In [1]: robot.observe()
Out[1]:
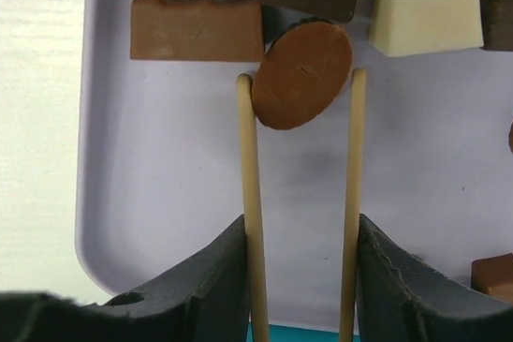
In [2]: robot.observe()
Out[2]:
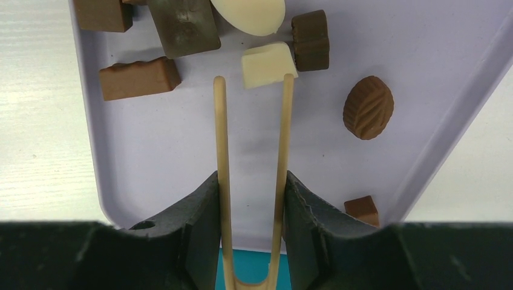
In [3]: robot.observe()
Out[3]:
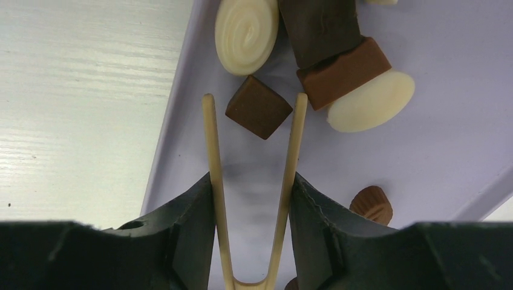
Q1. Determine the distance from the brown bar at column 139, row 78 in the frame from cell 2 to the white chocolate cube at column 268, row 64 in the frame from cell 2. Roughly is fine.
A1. 6 cm

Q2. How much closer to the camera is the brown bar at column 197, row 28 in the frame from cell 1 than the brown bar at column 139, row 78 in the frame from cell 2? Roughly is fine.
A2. 2 cm

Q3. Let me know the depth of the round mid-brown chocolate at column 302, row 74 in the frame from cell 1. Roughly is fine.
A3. 12 cm

